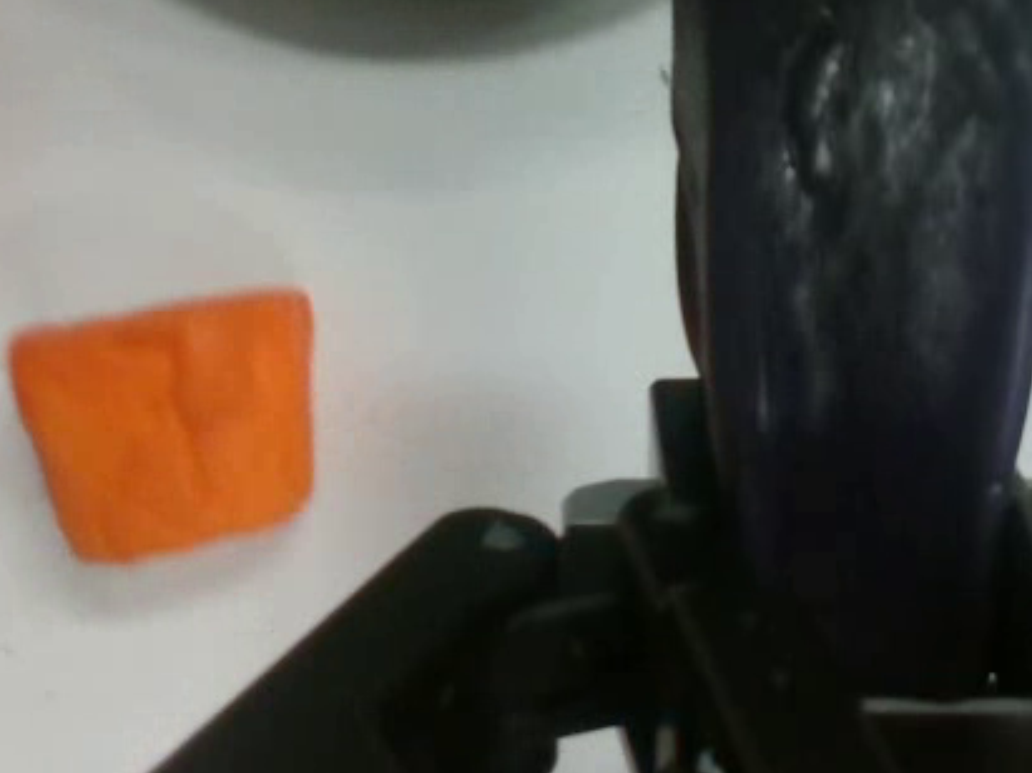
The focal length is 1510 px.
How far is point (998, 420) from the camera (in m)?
0.136
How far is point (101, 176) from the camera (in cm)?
33.7
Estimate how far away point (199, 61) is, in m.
0.339
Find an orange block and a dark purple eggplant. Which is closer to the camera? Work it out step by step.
Orange block: at (166, 415), depth ≈ 29.7 cm
Dark purple eggplant: at (860, 63), depth ≈ 13.0 cm
Comparison: 13.0 < 29.7
Closer to the camera: dark purple eggplant
